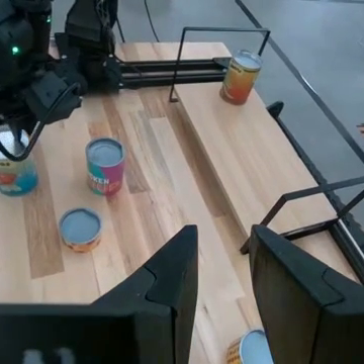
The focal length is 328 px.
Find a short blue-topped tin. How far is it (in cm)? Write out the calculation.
Pixel: (81, 229)
Edges: (81, 208), (81, 252)
Size in the image = 252 − 208 = 44 px
Actual size ≈ 7.0 cm
Distance = focal length × actual size / size in the image = 328 × 7.0 / 44 = 52.2 cm
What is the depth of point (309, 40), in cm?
307.6
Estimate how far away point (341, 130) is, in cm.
230.7
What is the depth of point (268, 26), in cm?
304.3
